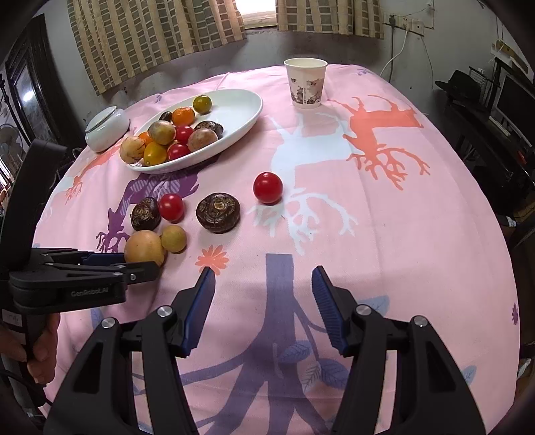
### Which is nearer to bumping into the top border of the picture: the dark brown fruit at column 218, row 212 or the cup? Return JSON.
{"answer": "the cup"}

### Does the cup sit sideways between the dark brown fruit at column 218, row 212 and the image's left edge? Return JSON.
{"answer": "no"}

